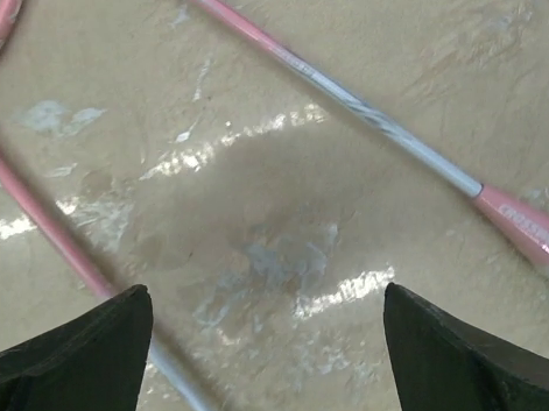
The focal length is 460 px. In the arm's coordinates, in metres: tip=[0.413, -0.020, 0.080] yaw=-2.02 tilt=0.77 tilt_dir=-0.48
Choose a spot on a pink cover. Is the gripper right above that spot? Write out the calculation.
Pink cover: pixel (540, 238)
Going straight down, the gripper lands at: (264, 264)
Offset right in the picture ≈ 0.119 m
Offset up in the picture ≈ 0.014 m
Picture right, in the arm's axes = (cos(yaw), sin(yaw)) = (cos(-2.02), sin(-2.02)) = (-0.434, -0.901)
Picture up, in the arm's axes = (-sin(yaw), cos(yaw)) = (0.901, -0.434)
Move = offset right × picture right + offset up × picture up = 0.119 × (-0.434, -0.901) + 0.014 × (0.901, -0.434) = (-0.039, -0.113) m
Goal = tip + move = (0.413, -0.020) + (-0.039, -0.113) = (0.374, -0.133) m
Length of the move = √((-0.039)² + (-0.113)²) = 0.120 m
Lined up (within 0.02 m)? 0.120 ≥ 0.02, so no
